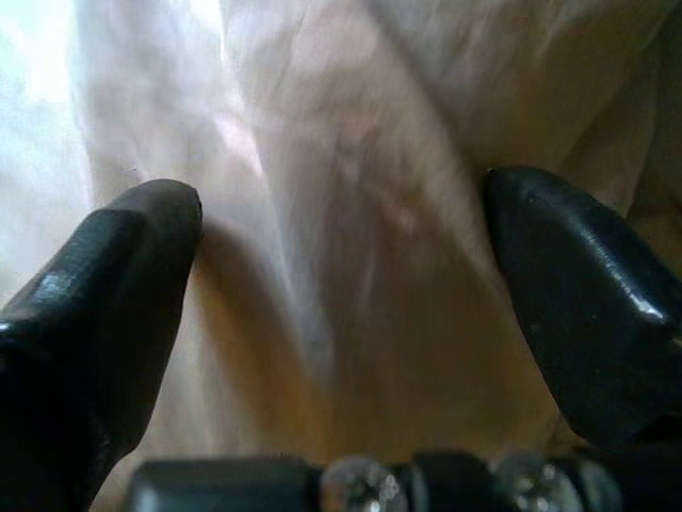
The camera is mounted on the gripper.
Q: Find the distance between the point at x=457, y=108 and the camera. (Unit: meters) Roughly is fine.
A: Approximately 0.09m.
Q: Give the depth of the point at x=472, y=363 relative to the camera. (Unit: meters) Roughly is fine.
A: Approximately 0.10m.
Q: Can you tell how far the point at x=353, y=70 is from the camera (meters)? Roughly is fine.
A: Approximately 0.09m.
